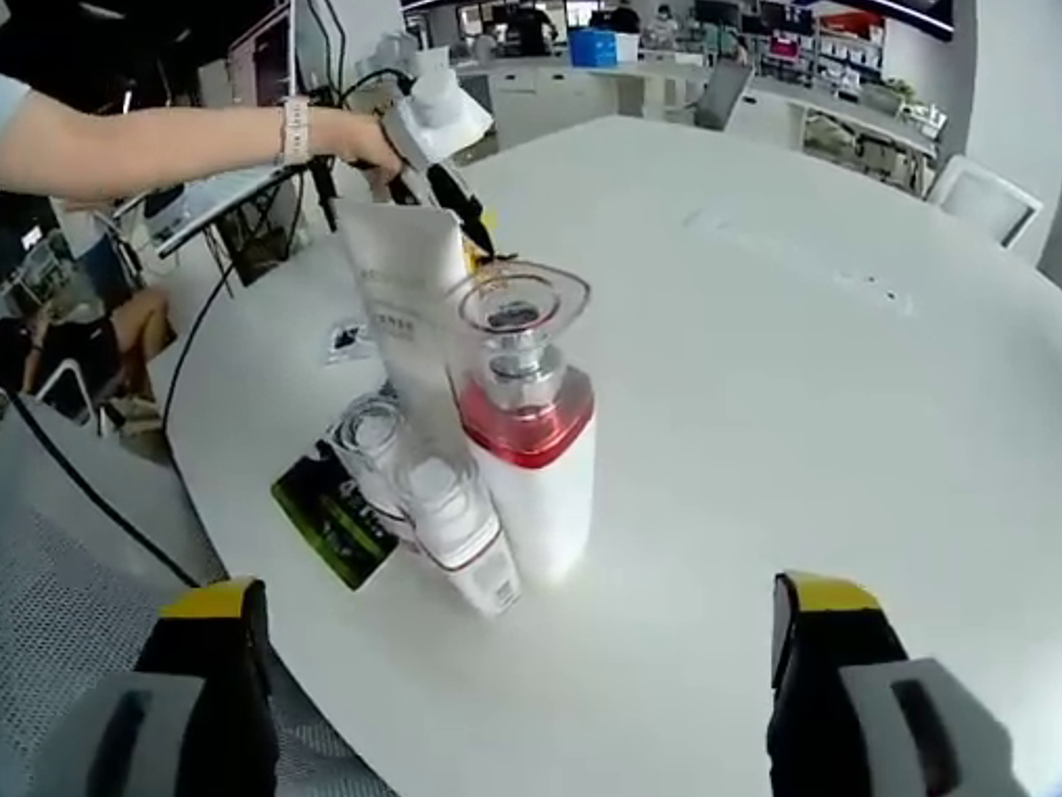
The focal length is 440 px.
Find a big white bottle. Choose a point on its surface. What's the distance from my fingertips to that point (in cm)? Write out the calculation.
Where the fingertips would meet: pixel (557, 566), depth ≈ 12.8 cm
Big white bottle: pixel (527, 402), depth ≈ 12.7 cm
Ahead = object depth - fingertip depth = 12.7 - 12.8 = -0.1 cm
Right of the fingertips ≈ -0.9 cm
Down from the fingertips ≈ -5.1 cm
Total distance = √(ahead² + right² + down²) = √((-0.1)² + (-0.9)² + (-5.1)²) = 5.2 cm
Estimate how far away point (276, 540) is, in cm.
24.7
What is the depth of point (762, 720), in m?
0.143
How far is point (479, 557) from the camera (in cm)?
15.5
